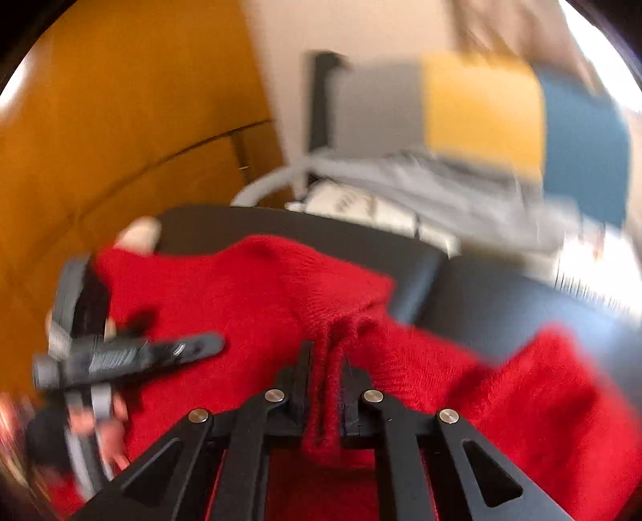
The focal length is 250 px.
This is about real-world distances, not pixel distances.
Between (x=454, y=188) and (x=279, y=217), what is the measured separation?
1.477 feet

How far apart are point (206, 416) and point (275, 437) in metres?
0.02

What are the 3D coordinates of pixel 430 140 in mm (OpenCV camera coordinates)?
(352, -447, 637)

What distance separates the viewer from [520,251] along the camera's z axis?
14.87 inches

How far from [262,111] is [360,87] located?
0.66 metres

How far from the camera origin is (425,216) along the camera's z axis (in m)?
0.51

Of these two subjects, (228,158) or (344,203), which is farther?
(228,158)

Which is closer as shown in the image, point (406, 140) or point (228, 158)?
point (406, 140)

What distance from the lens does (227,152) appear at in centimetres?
103.4

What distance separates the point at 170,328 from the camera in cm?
16.5

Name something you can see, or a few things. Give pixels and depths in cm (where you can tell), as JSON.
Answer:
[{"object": "dark table", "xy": [225, 229], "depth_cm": 36.9}, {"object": "red sweater", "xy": [257, 297]}]

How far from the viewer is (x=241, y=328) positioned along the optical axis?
16.4 centimetres

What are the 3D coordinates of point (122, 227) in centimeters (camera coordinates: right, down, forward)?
(-79.6, -21.6, 74.3)

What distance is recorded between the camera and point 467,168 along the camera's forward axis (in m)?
0.52

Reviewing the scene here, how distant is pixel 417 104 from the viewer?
603mm

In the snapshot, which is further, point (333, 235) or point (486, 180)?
point (486, 180)

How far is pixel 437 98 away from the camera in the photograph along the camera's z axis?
0.55 meters

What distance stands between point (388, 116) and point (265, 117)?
0.79 meters
